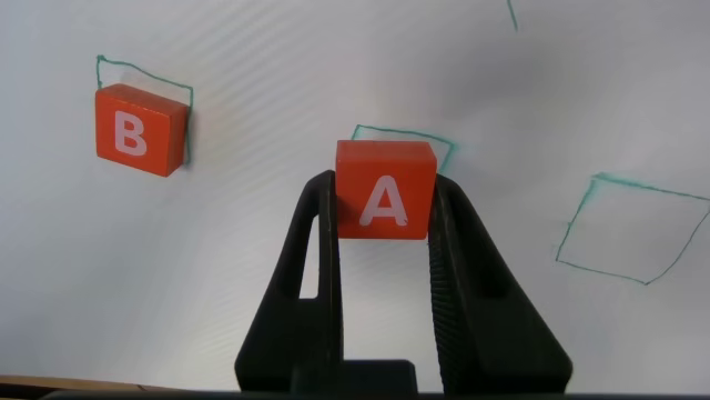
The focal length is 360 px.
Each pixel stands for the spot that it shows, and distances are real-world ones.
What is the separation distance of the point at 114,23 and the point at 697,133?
0.782 ft

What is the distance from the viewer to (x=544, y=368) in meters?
0.062

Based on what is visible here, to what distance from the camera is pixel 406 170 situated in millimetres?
105

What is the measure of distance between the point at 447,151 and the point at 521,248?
66mm

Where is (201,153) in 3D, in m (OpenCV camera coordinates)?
(-0.067, -0.020, 0.162)

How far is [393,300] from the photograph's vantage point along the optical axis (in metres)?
0.197

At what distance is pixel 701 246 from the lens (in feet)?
0.559

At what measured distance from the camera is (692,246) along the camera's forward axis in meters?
0.171

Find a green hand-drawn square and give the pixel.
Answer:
[419,135]

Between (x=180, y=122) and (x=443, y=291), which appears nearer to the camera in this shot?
(x=443, y=291)

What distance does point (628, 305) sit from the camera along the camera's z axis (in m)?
0.190

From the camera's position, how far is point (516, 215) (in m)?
0.168

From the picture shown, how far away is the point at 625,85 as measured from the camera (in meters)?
0.139

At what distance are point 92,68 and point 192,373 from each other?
0.191 meters

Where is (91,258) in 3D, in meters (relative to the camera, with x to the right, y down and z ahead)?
(-0.141, 0.033, 0.194)

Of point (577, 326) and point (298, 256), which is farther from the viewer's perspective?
point (577, 326)

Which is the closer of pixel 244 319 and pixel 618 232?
pixel 618 232

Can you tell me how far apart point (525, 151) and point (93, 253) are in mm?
224
